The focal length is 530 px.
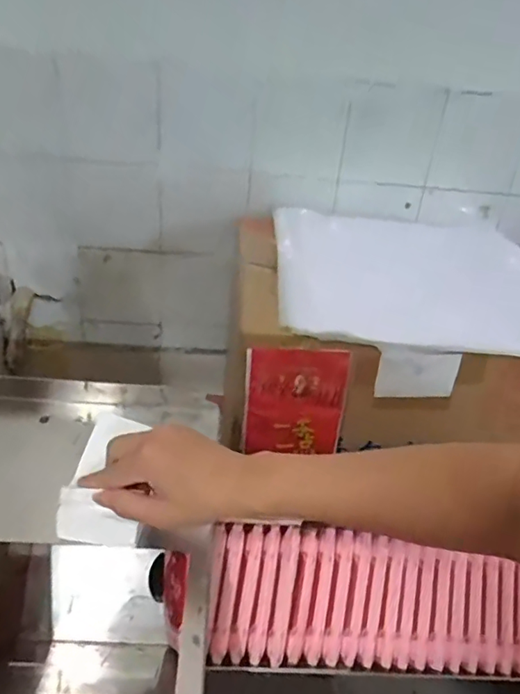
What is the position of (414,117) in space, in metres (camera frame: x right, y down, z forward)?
(0.259, -0.385, 0.887)

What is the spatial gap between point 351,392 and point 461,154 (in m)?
0.62

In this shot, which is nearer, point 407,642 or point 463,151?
point 407,642

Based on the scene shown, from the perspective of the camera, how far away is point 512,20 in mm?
611

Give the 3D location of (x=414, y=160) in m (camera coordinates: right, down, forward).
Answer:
(0.302, -0.365, 1.035)

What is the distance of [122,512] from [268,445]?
0.29 m

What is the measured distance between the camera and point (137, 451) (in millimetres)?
422

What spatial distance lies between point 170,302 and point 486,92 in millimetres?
639

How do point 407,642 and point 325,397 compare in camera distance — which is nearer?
point 407,642

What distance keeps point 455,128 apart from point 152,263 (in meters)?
0.59

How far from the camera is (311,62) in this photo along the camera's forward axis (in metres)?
0.79

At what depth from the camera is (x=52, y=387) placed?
589mm

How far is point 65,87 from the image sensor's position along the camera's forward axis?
823 millimetres

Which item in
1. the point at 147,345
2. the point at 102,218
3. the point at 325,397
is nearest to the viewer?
the point at 325,397

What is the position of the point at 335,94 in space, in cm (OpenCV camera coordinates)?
(10.9, -36.3, 76.4)

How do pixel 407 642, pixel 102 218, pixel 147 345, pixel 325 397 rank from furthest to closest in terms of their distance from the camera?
pixel 147 345, pixel 102 218, pixel 325 397, pixel 407 642

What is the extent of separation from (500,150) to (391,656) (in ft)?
2.98

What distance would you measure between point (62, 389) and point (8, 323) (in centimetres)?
47.0

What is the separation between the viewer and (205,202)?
93.9cm

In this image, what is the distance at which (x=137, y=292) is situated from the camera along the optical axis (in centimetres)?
99.1

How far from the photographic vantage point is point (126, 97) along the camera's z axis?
82.4 centimetres

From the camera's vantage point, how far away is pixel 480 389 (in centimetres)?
67.9
